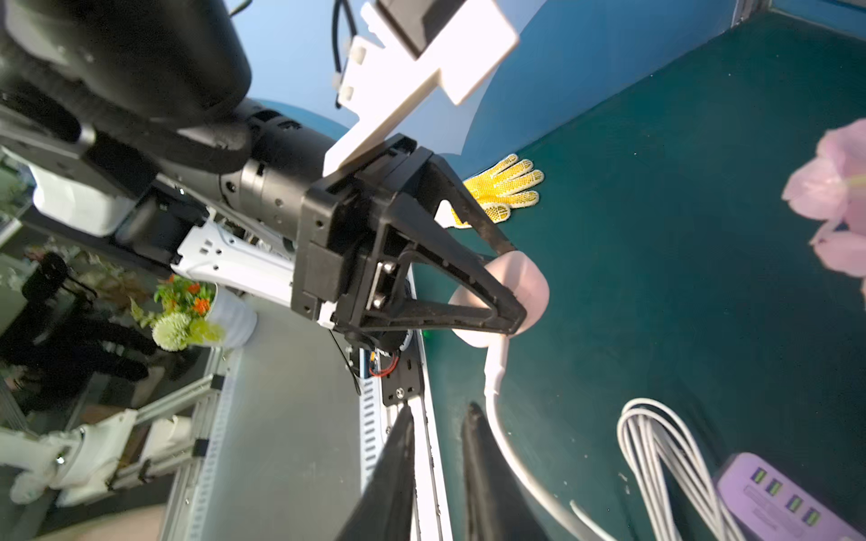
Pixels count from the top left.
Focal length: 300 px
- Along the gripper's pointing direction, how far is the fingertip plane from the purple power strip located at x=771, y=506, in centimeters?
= 7.5
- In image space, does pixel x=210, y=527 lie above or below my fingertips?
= below
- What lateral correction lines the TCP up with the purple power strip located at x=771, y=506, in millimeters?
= right by 267
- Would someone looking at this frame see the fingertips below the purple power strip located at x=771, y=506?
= no
